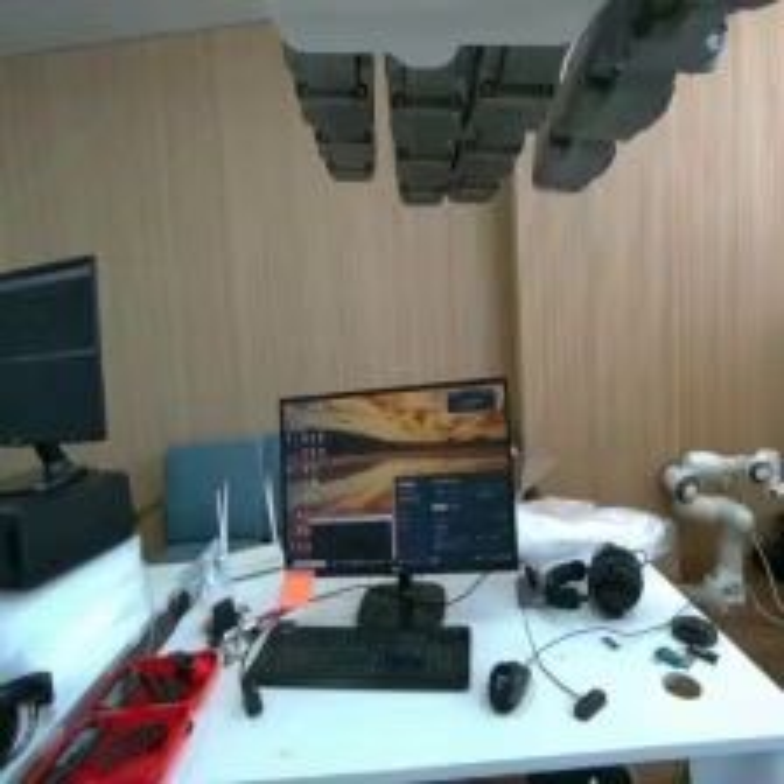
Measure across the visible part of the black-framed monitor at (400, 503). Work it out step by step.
True span ≈ 53.2 cm
Edges: (286, 510), (513, 497)
Span in the image = √((513 - 286)² + (510 - 497)²) = 227 px
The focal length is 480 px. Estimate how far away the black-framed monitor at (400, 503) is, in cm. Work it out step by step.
Depth = focal length · true span / span in the image = 480 · 53.2 / 227 = 112.5 cm
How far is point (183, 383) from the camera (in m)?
2.926
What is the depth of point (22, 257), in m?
2.916
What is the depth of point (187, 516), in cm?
257.1
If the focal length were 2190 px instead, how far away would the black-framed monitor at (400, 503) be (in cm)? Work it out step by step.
Depth = focal length · true span / span in the image = 2190 · 53.2 / 227 = 513.3 cm
